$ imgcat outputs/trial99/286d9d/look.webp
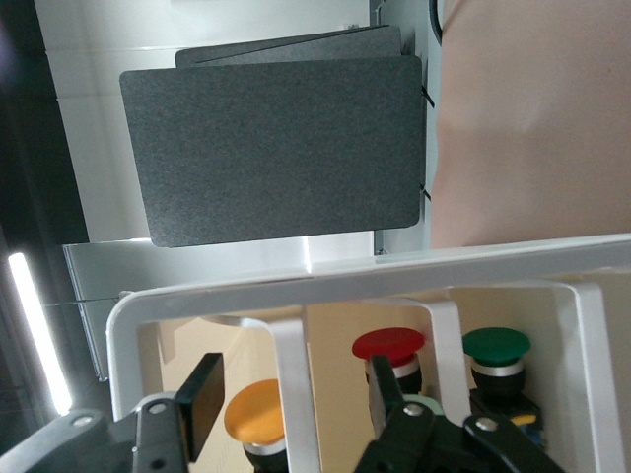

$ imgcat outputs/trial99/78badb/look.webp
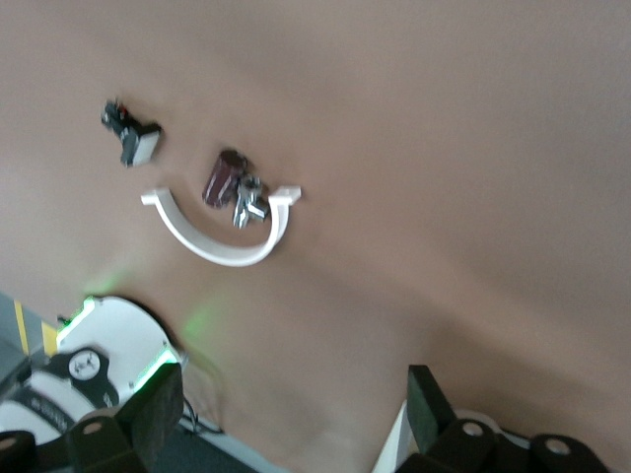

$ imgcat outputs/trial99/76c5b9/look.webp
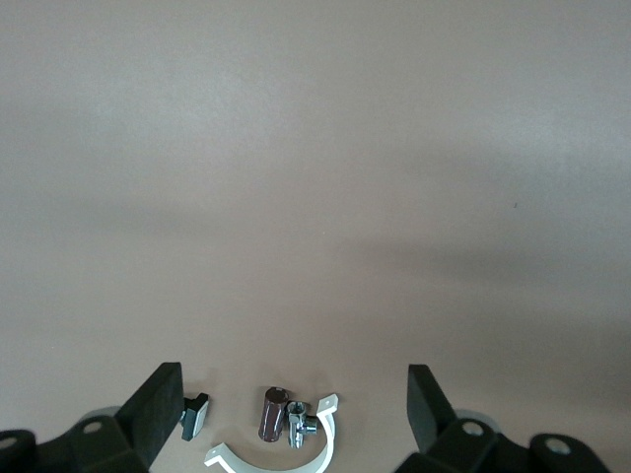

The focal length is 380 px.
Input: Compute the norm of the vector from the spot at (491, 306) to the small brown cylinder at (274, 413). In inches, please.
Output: 11.3 inches.
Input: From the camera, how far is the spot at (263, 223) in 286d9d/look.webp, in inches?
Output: 104.7 inches.
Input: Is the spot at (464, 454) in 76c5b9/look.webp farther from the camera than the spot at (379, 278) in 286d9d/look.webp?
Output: No.
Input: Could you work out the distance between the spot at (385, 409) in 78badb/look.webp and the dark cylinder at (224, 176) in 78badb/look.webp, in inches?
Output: 15.7 inches.
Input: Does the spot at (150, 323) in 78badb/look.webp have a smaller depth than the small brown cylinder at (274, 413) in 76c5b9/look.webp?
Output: No.
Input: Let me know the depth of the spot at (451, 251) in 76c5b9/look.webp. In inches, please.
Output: 16.5 inches.
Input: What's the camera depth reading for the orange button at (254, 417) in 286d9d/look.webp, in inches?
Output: 6.7 inches.
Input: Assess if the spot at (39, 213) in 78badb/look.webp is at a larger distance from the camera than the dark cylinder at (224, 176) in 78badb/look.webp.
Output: Yes.
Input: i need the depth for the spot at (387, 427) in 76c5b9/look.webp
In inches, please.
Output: 19.2 inches.
